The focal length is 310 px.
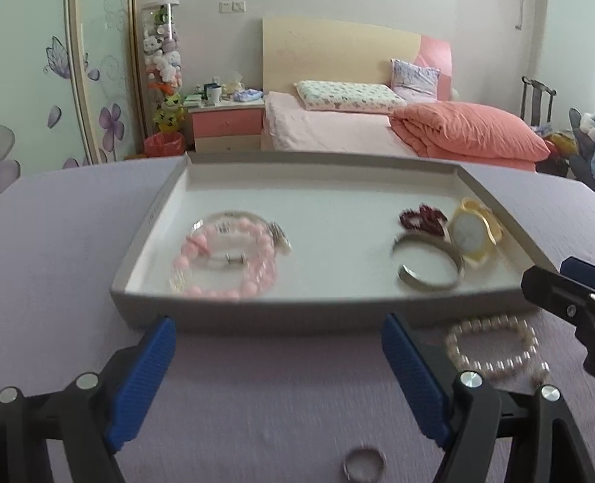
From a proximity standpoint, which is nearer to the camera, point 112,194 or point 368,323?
point 368,323

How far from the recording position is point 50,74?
0.783m

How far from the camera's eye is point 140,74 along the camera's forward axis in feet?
5.512

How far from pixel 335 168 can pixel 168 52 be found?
6.046 ft

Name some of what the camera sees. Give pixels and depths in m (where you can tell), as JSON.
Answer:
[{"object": "silver bangle", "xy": [231, 218]}, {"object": "metal cuff", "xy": [430, 263], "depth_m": 0.240}, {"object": "tray", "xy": [281, 313], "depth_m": 0.165}]

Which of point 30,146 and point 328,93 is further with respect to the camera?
point 328,93

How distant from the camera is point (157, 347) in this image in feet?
0.296

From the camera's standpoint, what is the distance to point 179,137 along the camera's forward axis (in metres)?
1.793

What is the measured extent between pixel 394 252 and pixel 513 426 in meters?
0.198

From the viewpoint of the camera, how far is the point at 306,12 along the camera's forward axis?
169.7 centimetres

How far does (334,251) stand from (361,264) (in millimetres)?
25

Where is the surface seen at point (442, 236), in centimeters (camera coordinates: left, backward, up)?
(-13.2, -26.1, 0.4)

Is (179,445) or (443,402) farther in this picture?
(179,445)

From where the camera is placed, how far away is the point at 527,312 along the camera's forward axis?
19.8cm

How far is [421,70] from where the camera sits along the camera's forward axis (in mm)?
1889

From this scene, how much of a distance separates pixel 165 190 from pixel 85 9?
151.0cm

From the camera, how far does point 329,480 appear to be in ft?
0.374

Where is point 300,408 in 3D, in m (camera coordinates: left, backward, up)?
(-0.003, -0.146, -0.087)
